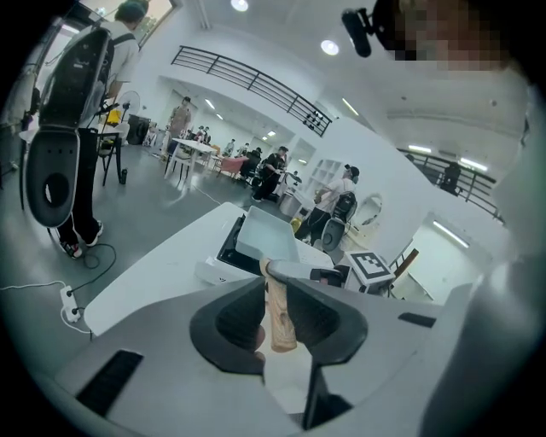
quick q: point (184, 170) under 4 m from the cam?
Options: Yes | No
Yes
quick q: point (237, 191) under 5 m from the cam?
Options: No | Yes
Yes
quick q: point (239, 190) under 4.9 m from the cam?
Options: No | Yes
Yes
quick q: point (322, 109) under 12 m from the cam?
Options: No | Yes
Yes
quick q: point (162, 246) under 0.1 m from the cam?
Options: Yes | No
No
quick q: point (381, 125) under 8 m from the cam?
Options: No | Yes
Yes
